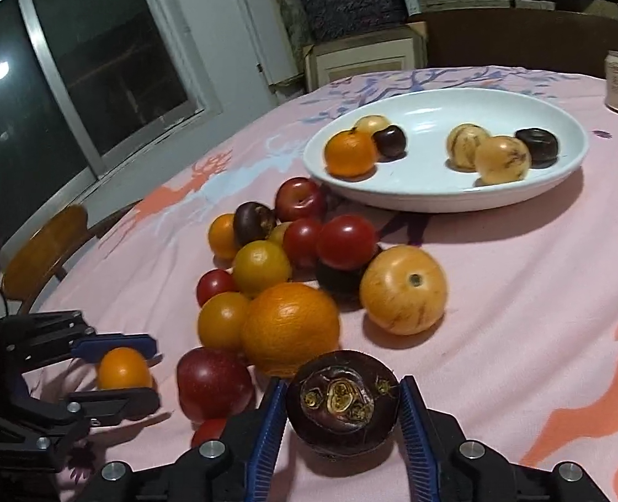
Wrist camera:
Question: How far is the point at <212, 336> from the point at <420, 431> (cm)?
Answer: I'd say 12.2 cm.

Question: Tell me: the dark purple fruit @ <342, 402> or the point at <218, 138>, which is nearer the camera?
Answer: Should be the dark purple fruit @ <342, 402>.

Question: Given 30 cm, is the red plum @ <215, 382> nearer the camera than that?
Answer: Yes.

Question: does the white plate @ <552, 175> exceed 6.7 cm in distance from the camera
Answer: Yes.

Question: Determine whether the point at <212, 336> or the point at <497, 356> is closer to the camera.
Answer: Should be the point at <497, 356>.

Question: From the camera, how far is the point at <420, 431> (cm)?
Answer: Close to 8.1 cm.

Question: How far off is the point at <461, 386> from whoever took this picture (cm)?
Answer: Approximately 12.5 cm.

